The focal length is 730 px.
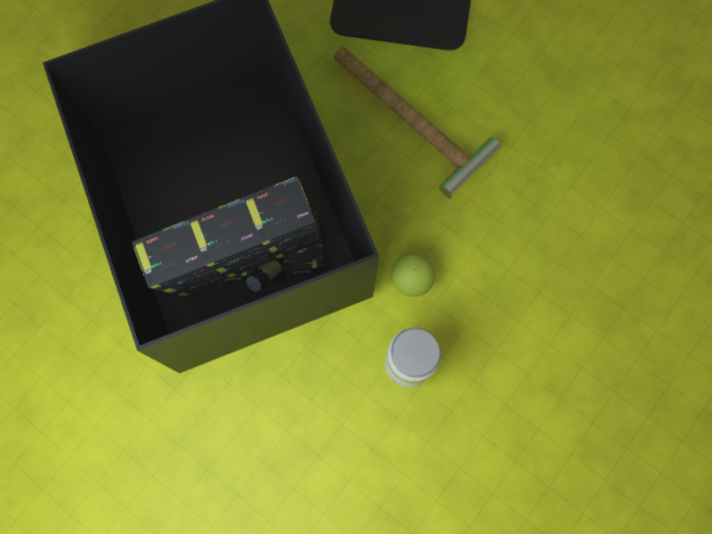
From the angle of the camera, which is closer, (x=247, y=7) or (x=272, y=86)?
(x=247, y=7)

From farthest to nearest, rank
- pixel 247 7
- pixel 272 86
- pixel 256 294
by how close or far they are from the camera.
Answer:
pixel 272 86 > pixel 256 294 > pixel 247 7

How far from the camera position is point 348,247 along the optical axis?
1.087 metres

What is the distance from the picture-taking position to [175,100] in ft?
3.666

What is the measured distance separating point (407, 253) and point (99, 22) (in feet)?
2.106

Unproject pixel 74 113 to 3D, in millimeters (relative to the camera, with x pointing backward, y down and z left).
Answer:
(-981, -209, 383)

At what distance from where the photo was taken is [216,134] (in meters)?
1.133

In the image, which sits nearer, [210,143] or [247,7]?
[247,7]

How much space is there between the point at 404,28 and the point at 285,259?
0.434 m

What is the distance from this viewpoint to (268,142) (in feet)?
3.707

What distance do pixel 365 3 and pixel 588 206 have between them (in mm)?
479

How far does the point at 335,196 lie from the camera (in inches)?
39.91

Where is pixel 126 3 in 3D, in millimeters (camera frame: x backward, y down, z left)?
(-1195, -436, 380)

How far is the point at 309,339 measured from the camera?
3.458 ft

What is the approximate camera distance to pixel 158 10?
1193mm

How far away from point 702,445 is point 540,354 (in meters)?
0.245

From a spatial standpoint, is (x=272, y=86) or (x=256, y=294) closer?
(x=256, y=294)

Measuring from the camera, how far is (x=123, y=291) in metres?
0.854

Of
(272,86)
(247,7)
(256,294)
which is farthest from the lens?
(272,86)

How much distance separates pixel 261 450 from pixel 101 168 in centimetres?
45.6

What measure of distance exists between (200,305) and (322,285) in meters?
0.260

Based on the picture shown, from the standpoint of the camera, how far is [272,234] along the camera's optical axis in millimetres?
864

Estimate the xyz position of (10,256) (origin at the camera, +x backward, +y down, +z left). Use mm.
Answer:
(-1081, -15, 521)
